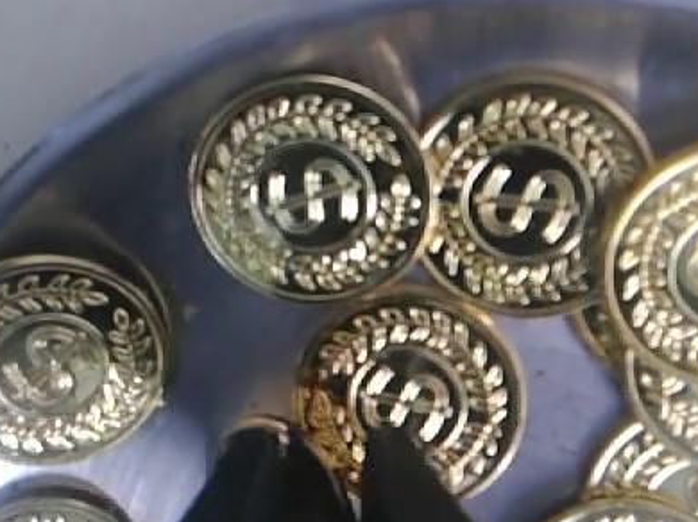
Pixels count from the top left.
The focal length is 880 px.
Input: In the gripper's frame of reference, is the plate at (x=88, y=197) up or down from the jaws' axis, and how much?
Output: Up: 0.039 metres.
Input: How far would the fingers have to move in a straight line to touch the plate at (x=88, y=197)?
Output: 0.051 metres.
